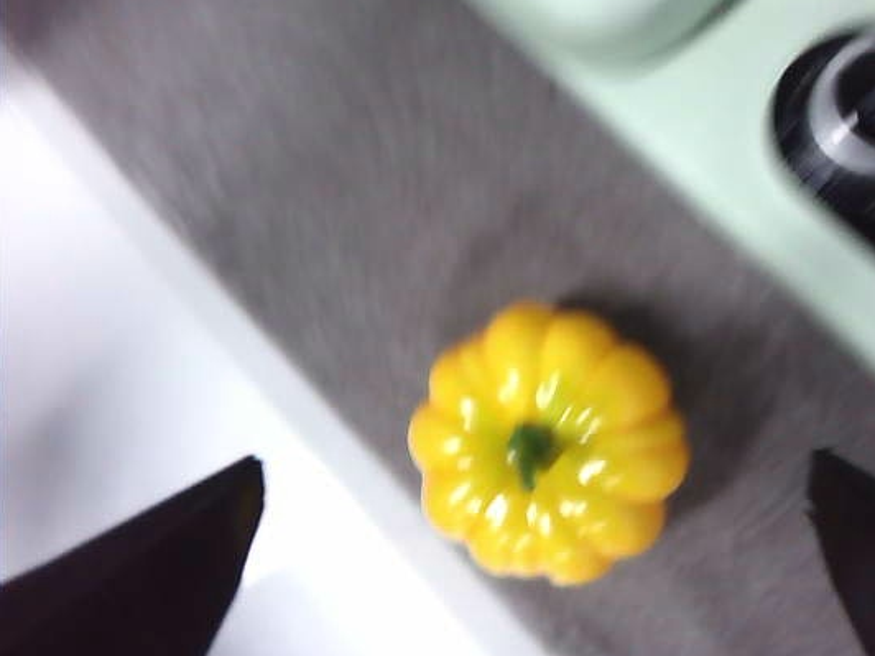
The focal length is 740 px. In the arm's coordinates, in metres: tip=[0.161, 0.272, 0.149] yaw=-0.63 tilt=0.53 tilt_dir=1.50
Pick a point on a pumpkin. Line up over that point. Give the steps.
Pumpkin: pixel (546, 441)
Going straight down, the gripper lands at: (629, 428)
Error right in the image ~ -0.023 m
Error up in the image ~ -0.004 m
Image right, in the arm's axes = (cos(yaw), sin(yaw)) = (cos(-0.63), sin(-0.63)) = (0.808, -0.589)
Image up, in the arm's axes = (-sin(yaw), cos(yaw)) = (0.589, 0.808)
Move = error right * image right + error up * image up = -0.023 * (0.808, -0.589) + (-0.004) * (0.589, 0.808) = (-0.021, 0.010) m
Goal = tip + move = (0.161, 0.272) + (-0.021, 0.010) = (0.140, 0.282) m
Distance to move = sqrt((-0.021)**2 + 0.010**2) = 0.023 m
Already lined up (within 0.02 m)? 0.023 >= 0.02, so no
